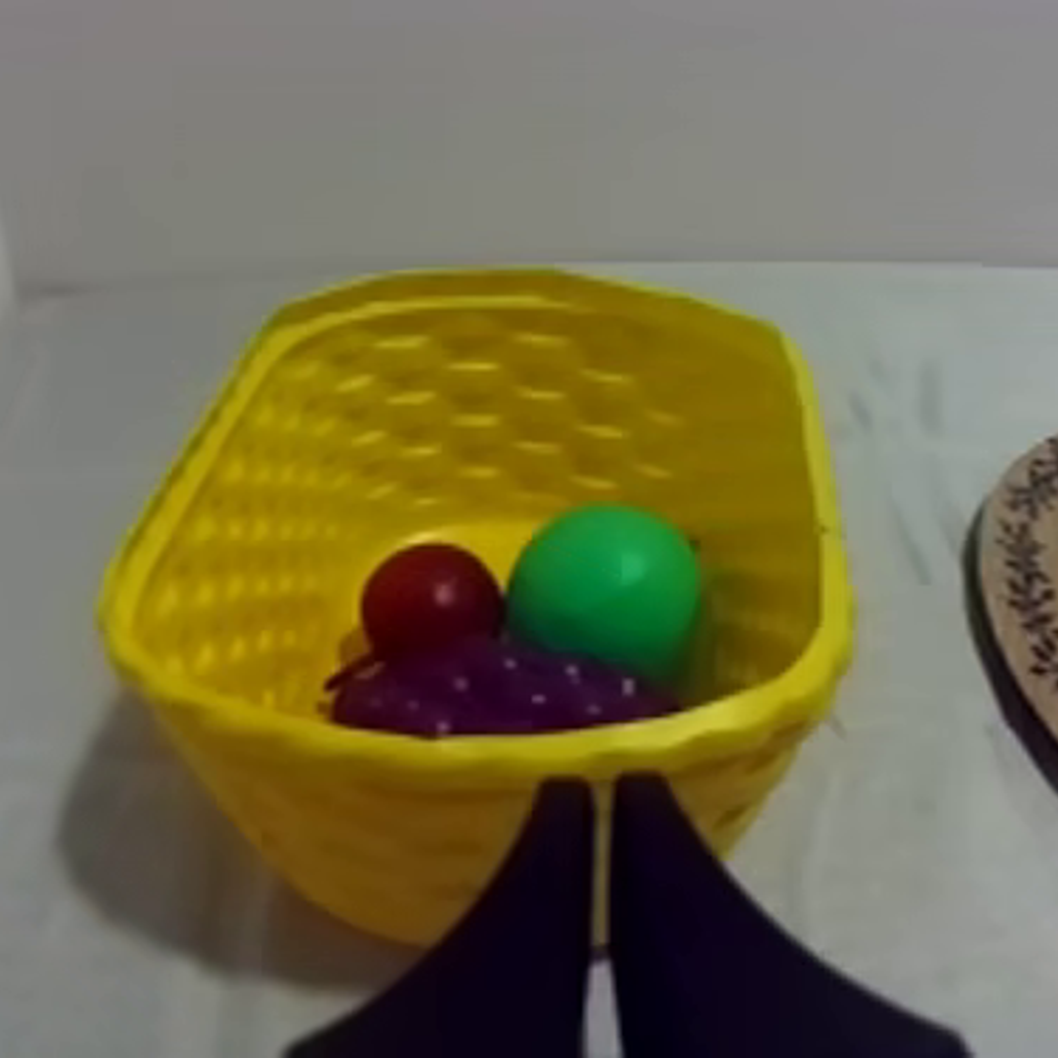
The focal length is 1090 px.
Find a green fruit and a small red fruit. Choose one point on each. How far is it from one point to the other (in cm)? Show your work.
Green fruit: pixel (606, 575), depth ≈ 32.8 cm
Small red fruit: pixel (434, 597), depth ≈ 33.3 cm
Gap across the image ≈ 5.3 cm
Depth gap = 33.3 - 32.8 = 0.5 cm
Straight-line distance = √(gap across the image² + depth gap²) = √(5.3² + 0.5²) = 5.3 cm
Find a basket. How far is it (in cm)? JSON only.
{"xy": [454, 400], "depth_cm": 39.5}
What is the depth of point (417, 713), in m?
0.277
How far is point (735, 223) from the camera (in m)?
0.644
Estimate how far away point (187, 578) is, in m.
0.280
